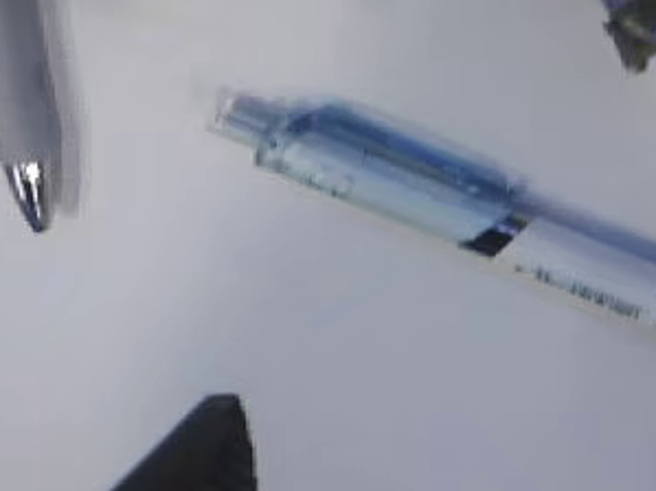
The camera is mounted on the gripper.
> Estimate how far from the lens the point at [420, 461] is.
Approximately 23.7 cm.
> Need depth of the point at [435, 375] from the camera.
Approximately 22.7 cm.
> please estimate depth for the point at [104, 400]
Approximately 25.3 cm.
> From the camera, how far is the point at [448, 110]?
Approximately 20.4 cm.
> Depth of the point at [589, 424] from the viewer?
Approximately 22.2 cm.
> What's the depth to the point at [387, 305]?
Approximately 22.4 cm.
